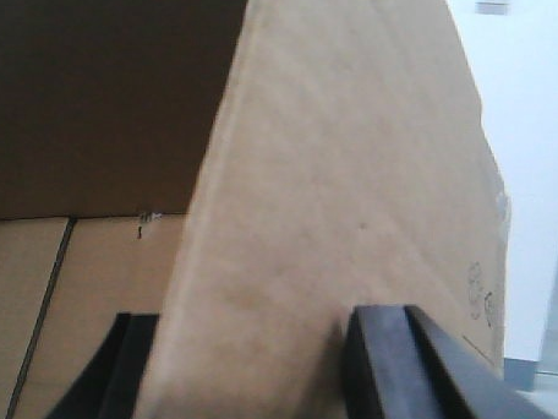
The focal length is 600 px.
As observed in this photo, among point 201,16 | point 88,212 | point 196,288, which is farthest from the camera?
point 88,212

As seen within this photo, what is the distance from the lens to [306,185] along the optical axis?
0.344 feet

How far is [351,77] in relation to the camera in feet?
0.394

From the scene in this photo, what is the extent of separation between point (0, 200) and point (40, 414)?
14.4 centimetres

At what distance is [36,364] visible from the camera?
1.274ft

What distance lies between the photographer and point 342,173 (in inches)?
4.62

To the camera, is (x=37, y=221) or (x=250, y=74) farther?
(x=37, y=221)

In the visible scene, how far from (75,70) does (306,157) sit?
173 mm

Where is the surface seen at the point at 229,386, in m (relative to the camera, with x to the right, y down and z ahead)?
(-0.007, 0.025, 0.087)

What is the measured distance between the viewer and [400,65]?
14.5 centimetres

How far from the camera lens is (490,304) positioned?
0.244m

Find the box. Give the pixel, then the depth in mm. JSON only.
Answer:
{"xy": [334, 177], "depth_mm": 114}

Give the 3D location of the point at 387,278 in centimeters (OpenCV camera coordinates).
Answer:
(2.5, 1.6, 14.0)

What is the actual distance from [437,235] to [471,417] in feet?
0.317

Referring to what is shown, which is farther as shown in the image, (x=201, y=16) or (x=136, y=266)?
(x=136, y=266)

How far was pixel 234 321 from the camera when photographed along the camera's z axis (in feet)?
0.287

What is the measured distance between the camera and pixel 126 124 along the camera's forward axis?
298 millimetres
